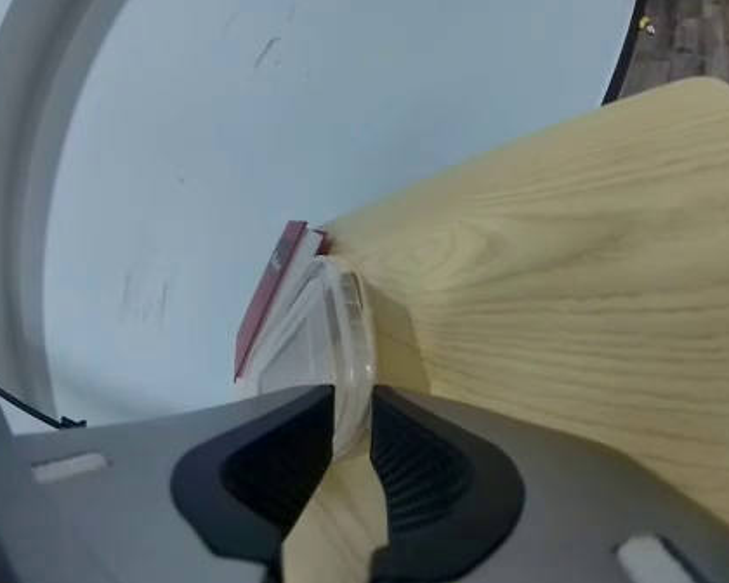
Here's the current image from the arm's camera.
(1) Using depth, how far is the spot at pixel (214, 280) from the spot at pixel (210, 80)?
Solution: Roughly 42.2 cm
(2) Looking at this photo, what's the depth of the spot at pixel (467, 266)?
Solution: Roughly 14.5 cm
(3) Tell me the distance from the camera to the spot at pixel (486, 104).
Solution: Roughly 44.7 cm
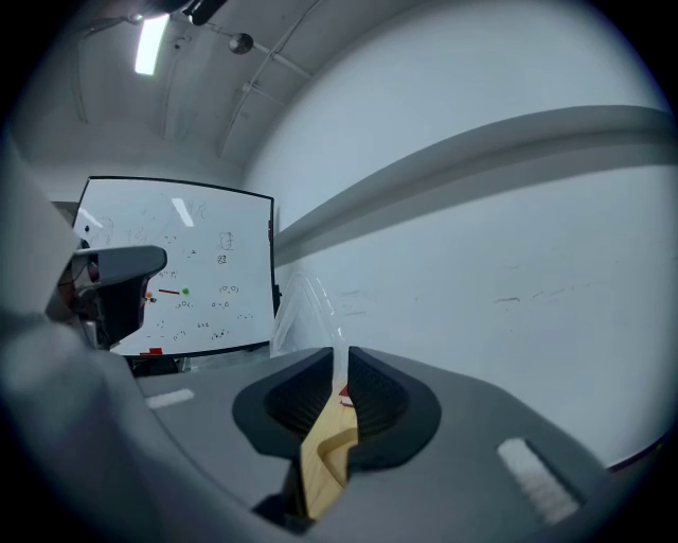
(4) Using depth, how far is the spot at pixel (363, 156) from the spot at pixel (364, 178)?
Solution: Roughly 9.8 cm
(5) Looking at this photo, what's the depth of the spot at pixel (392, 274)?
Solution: Roughly 61.2 cm
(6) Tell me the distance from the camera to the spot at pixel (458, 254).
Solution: Roughly 45.4 cm
